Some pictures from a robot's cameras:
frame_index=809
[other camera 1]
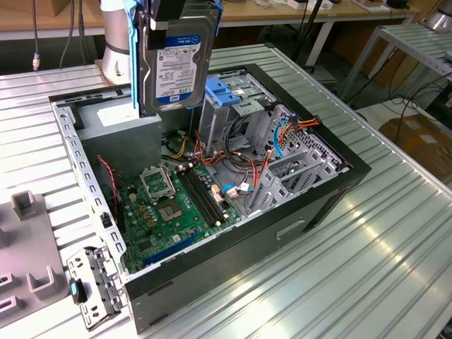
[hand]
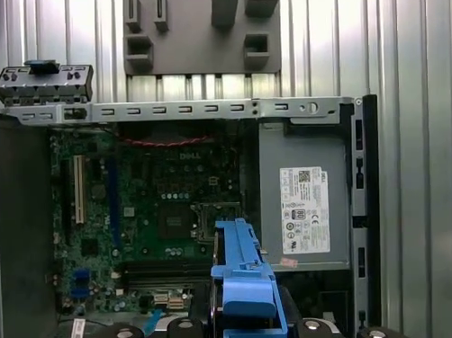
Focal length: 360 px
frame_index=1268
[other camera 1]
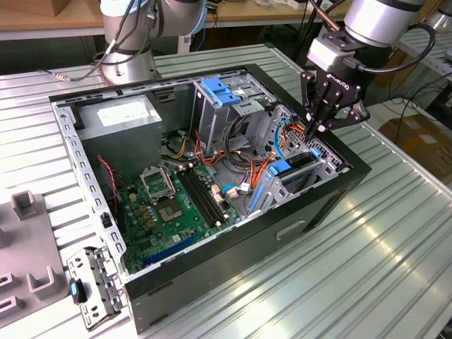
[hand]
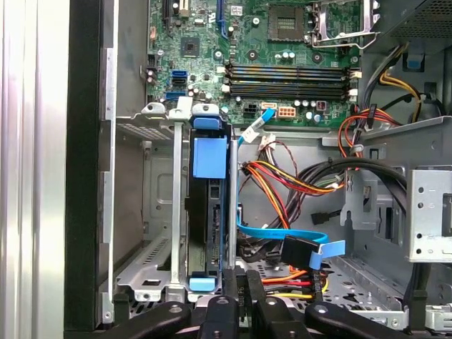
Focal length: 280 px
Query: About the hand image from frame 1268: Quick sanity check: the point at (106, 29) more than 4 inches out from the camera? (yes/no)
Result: Yes.
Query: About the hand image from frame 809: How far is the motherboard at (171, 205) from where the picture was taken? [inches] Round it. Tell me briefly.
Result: Somewhere near 18 inches.
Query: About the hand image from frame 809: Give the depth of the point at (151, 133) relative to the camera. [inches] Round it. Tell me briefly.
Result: 12 inches, roughly.
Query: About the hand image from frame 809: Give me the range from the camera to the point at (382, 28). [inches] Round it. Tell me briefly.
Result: Its depth is about 19 inches.
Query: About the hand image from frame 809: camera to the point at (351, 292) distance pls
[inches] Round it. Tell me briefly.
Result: Estimated at 13 inches.
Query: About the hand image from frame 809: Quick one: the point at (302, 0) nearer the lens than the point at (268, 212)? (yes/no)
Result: No.
